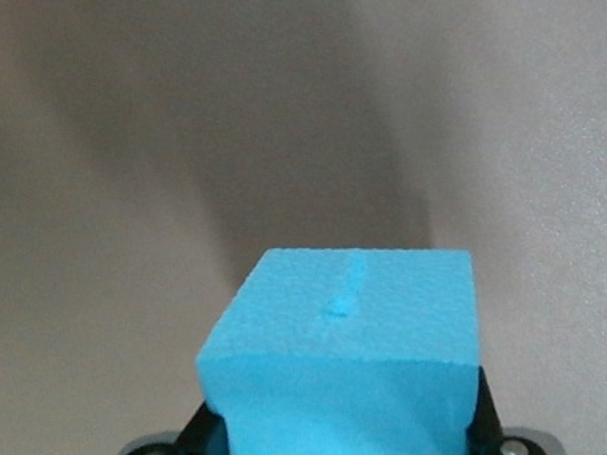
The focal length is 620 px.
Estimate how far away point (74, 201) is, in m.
0.228
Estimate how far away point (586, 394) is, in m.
0.216
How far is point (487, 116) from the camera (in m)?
0.206
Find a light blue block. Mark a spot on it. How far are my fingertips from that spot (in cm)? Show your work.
Where the fingertips would meet: pixel (353, 394), depth ~ 16.4 cm
Light blue block: pixel (338, 366), depth ~ 12.3 cm
Forward = object depth - fingertip depth = 12.3 - 16.4 = -4.1 cm
Right of the fingertips ~ 0.0 cm
Down from the fingertips ~ -2.1 cm
Straight-line distance = sqrt(forward**2 + right**2 + down**2) = sqrt((-4.1)**2 + 0.0**2 + (-2.1)**2) = 4.6 cm
